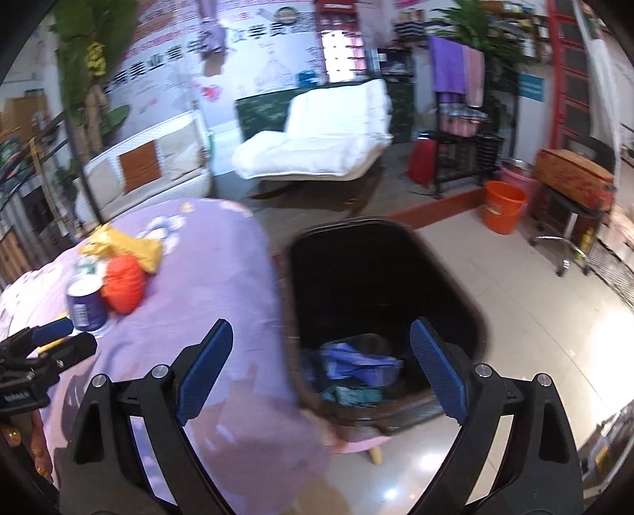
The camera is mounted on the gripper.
(1) Where along the depth axis is point <441, 315>, counting from the camera?
Solution: Approx. 27.5 centimeters
(2) closer one? point <237, 438> / point <323, 254>
Solution: Point <237, 438>
(3) What's the range from the camera to point <280, 286>?
Solution: Approx. 28.6 centimeters
(4) in the picture how much farther away point <245, 120> is than point <493, 172>
Solution: Approx. 39.9 centimeters
(5) How far off is point <239, 54> from whoever took this picture?
Solution: Approx. 171.5 centimeters
